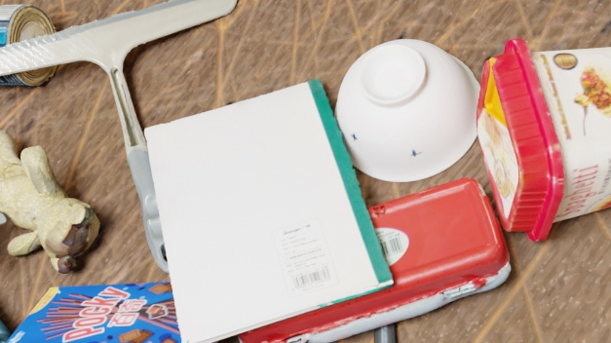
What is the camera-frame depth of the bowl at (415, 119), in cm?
67.4
